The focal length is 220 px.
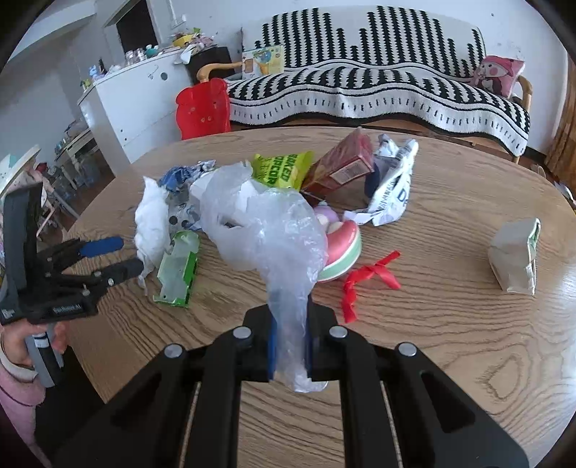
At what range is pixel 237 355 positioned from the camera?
6.7 centimetres

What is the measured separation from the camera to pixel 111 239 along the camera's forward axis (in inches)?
8.05

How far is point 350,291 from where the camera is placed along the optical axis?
0.165 meters

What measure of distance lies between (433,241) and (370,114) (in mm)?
760

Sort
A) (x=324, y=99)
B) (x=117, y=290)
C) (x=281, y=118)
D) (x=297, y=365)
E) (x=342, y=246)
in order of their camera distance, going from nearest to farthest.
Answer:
(x=297, y=365)
(x=342, y=246)
(x=117, y=290)
(x=324, y=99)
(x=281, y=118)

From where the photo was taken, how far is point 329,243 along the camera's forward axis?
159 millimetres

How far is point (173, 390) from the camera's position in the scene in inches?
1.92

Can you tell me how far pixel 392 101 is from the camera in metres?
0.675

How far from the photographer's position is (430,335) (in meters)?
0.131

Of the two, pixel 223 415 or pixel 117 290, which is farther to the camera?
pixel 117 290

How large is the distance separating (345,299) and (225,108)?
98.2cm

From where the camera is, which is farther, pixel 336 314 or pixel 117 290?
pixel 117 290

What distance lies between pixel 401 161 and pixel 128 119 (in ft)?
4.719

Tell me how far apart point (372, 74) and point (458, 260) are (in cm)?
88.0

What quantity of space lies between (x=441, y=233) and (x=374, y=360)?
0.611ft

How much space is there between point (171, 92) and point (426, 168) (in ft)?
5.381

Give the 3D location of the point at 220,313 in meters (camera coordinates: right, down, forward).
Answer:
(-0.060, 0.070, 0.180)

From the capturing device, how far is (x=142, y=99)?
98.5 cm

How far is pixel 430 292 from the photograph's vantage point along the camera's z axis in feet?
0.507

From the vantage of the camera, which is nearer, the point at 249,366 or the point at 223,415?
the point at 223,415

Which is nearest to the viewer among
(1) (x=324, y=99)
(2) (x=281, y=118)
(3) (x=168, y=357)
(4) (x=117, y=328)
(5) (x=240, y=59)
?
(3) (x=168, y=357)

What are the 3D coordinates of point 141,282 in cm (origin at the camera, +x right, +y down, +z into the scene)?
(-17.5, 5.7, 22.0)

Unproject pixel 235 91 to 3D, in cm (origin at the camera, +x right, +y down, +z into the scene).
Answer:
(-25.1, -68.4, 88.7)
